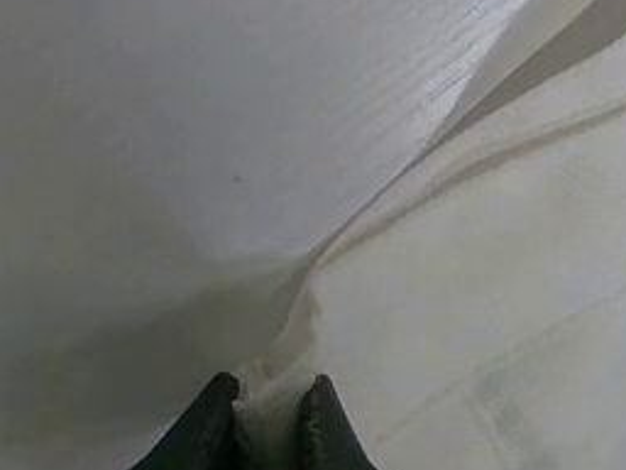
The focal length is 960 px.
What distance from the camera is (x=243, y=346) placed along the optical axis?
0.15m

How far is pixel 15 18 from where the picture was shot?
12.5 centimetres

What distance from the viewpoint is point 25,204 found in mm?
132

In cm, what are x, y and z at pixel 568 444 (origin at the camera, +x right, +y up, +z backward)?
(5.0, -4.1, -18.7)

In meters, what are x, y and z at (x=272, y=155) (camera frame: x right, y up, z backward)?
(-0.006, 0.012, -0.144)

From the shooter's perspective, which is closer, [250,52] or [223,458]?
[223,458]

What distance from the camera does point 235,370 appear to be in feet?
0.50

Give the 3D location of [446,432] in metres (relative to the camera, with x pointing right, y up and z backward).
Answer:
(0.024, -0.036, -0.174)

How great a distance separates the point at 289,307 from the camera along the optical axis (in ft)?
0.51

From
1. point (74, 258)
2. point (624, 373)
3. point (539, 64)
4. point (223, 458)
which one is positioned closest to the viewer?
point (223, 458)

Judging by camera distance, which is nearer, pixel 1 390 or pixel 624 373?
pixel 1 390

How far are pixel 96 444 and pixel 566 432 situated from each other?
0.09 m

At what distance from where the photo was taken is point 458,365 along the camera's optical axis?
172 mm

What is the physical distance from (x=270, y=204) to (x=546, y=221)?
5.4cm

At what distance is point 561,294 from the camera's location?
0.18 m

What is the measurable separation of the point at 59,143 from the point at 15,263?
1.8 centimetres

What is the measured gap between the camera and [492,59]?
0.503 feet

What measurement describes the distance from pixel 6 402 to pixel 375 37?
0.08 metres

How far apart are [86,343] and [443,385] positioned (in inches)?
2.56

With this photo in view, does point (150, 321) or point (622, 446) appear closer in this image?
point (150, 321)

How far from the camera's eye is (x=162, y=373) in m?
0.15

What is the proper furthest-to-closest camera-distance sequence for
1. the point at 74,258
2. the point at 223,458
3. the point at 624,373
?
the point at 624,373 → the point at 74,258 → the point at 223,458

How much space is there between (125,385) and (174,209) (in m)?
0.03
